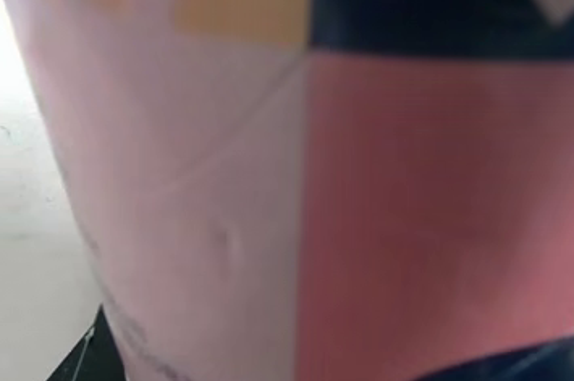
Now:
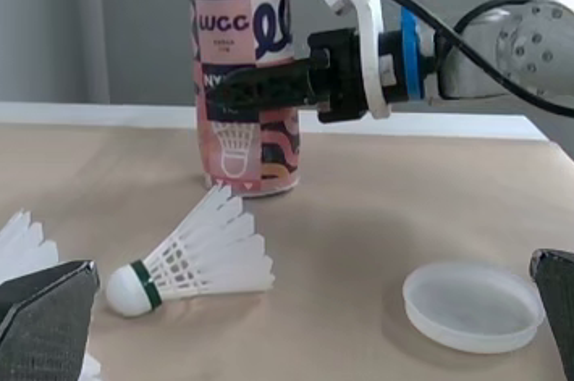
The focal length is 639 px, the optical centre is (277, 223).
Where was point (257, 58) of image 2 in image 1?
out of view
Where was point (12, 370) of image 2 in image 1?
on the gripper
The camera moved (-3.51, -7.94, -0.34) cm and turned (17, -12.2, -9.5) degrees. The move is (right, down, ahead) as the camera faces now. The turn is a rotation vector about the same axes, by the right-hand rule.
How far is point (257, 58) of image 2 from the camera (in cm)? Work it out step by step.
Match in image 1: out of view, so can't triangulate
Estimated depth ≈ 41.2 cm
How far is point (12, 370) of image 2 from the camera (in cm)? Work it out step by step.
Match in image 1: it moves with the camera, so can't triangulate
Estimated depth ≈ 7.0 cm
